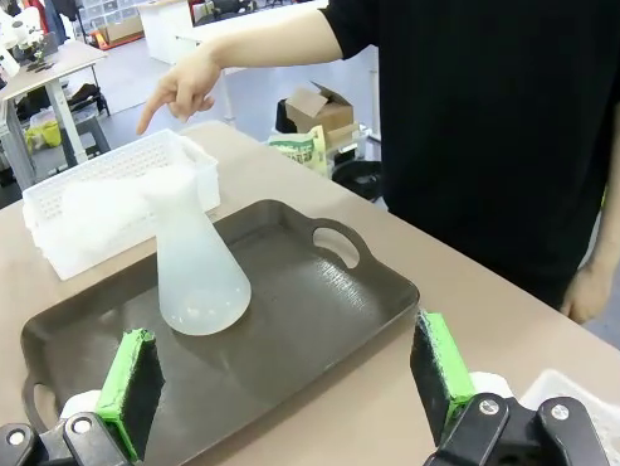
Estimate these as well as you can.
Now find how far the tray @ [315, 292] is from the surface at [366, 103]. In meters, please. My estimate is 3.140 m.
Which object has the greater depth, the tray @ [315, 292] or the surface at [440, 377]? The tray @ [315, 292] sits farther back.
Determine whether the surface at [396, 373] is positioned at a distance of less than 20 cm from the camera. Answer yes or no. No
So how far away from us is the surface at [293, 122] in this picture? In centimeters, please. Looks like 248.8 cm.
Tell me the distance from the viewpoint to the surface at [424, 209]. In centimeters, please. Depth: 61.6 cm.
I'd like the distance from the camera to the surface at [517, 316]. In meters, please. Maybe 0.455 m.
